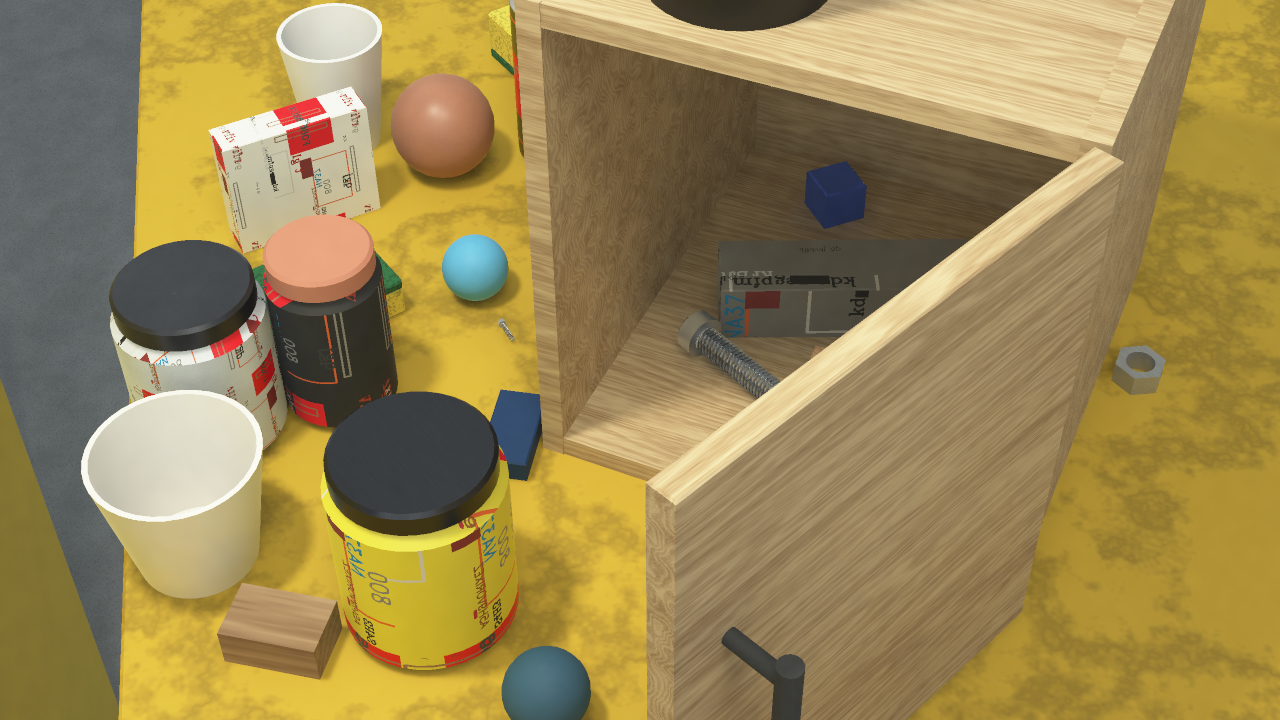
> How far does the nut at (1141, 362) lie from the point of view of this shot?
1041mm
> What's the distance to the spot at pixel (169, 440) from the camera position?
942mm
> From where the camera sits, does the block at (518, 430) lie nearer than the ball at (546, 686)?
No
> how far away is the spot at pixel (575, 259) from the camera in this shot
930mm
> Tell me if the jar at (198, 329) is nearer to the camera than 1900mm.
Yes
> I want to know how far the spot at pixel (666, 198) is from the camera.
1039mm
> What distance is there between the ball at (546, 686) and the nut at (1141, 362)?
417mm
> what depth is the spot at pixel (454, 167) at
1147mm
